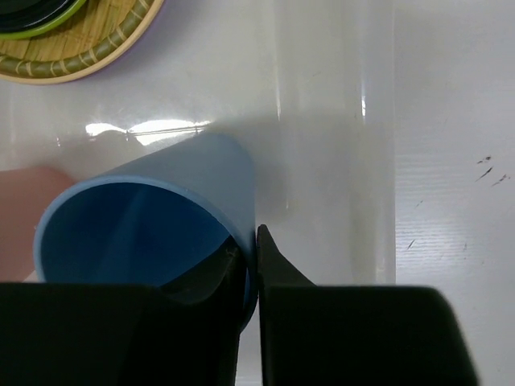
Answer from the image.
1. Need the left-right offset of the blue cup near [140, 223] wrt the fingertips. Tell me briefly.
It's 6.3 centimeters to the left.
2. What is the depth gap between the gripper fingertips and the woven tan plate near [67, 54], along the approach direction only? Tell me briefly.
Roughly 10.4 centimeters.
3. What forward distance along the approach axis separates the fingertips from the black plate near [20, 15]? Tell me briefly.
Estimated 10.7 centimeters.
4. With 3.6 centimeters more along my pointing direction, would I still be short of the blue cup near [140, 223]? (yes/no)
No.
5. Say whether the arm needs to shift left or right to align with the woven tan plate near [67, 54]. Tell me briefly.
From what I can see, left.
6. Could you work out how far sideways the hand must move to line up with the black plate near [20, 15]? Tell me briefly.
About 13.3 centimeters to the left, I think.
